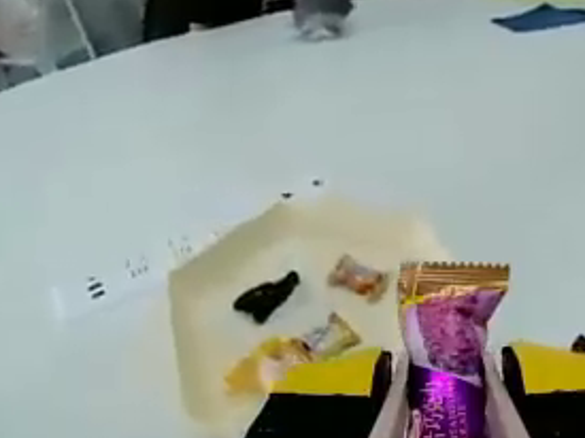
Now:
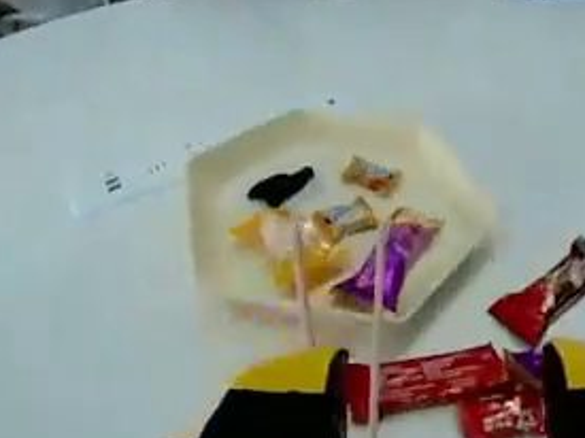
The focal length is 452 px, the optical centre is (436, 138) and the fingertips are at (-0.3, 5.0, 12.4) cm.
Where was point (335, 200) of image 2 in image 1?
[318, 316]
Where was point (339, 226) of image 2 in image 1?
[319, 352]
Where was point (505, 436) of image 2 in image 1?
out of view
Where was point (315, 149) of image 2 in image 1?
[302, 248]
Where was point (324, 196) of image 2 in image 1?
[310, 306]
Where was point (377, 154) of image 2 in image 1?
[366, 250]
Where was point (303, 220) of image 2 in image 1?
[284, 347]
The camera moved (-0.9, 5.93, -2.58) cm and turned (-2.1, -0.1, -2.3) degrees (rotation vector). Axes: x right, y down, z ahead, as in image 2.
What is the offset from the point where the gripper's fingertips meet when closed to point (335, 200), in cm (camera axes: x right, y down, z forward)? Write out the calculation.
In image 1: (318, 316)
Lens distortion: too large to triangulate
Depth by eye ~ 32.1 cm
Right of the camera ~ -7.4 cm
Down from the camera ~ 4.5 cm
From the fingertips = (right, down, depth) - fingertips = (-7.4, 4.5, 32.1) - (-0.3, 5.0, 12.4) = (-7.1, -0.5, 19.7) cm
Is that point where the fingertips would close? no
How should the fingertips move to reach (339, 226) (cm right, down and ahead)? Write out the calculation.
In image 1: (319, 352)
Lens distortion: too large to triangulate
Depth by eye ~ 28.8 cm
Right of the camera ~ -6.4 cm
Down from the camera ~ 5.8 cm
From the fingertips = (right, down, depth) - fingertips = (-6.4, 5.8, 28.8) - (-0.3, 5.0, 12.4) = (-6.1, 0.8, 16.4) cm
Is that point where the fingertips would close? no
